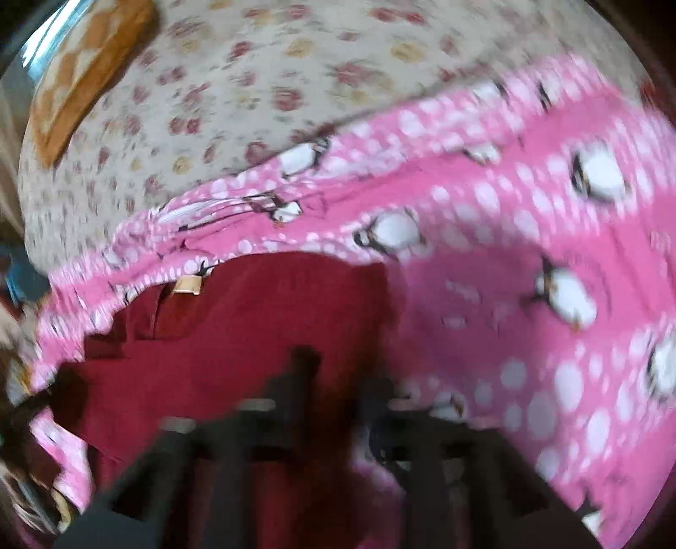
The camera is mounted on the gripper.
depth of the red garment at pixel (237, 333)
Report lengths in m.
=> 0.149
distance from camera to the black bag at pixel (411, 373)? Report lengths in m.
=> not visible
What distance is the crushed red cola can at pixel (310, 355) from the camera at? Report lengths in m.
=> crushed red cola can not found
What's the distance from my viewpoint to the blanket at pixel (527, 253)? Report lengths in m.
=> 0.121
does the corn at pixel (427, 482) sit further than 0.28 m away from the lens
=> can't see any corn
